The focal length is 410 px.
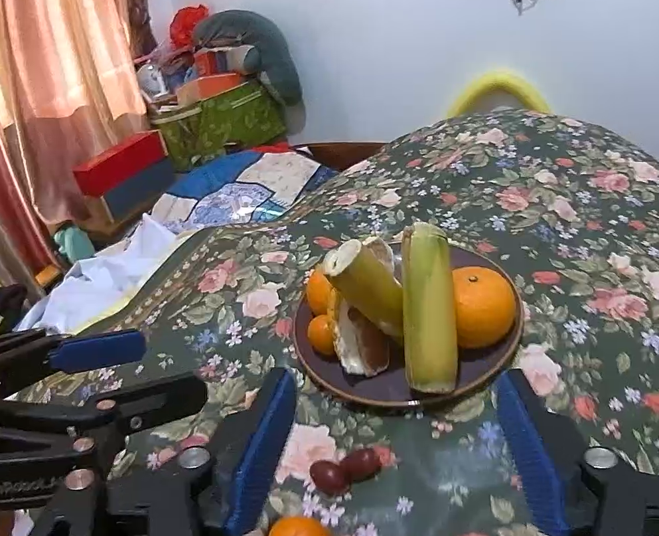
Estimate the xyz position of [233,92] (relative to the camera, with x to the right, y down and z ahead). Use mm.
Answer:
(-420, -727, 1586)

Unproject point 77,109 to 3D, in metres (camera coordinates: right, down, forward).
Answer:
(-1.166, -0.702, 1.508)

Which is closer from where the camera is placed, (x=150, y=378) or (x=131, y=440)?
(x=131, y=440)

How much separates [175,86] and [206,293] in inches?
63.55

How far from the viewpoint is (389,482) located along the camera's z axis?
231 millimetres

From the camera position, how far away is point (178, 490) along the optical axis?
6.6 cm

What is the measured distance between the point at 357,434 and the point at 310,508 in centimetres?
6.4

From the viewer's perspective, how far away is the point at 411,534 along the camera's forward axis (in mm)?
198

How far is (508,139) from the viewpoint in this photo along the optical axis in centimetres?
58.6

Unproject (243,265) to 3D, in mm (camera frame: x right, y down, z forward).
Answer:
(-95, -3, 444)

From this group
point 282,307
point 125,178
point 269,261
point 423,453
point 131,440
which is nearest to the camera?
point 423,453

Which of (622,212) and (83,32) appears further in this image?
(83,32)

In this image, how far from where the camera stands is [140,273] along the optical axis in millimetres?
729

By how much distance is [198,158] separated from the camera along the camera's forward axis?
1671 millimetres

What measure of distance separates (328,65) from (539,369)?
1658 millimetres

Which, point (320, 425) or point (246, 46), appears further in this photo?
point (246, 46)

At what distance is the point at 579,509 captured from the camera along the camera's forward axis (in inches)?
2.11

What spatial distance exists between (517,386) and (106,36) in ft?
6.774

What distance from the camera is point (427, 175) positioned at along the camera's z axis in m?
0.612

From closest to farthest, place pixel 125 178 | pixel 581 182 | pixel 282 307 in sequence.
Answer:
pixel 282 307 < pixel 581 182 < pixel 125 178

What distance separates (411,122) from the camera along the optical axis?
1.592m

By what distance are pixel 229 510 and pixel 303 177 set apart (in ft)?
3.503

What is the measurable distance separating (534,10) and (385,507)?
1.482 metres
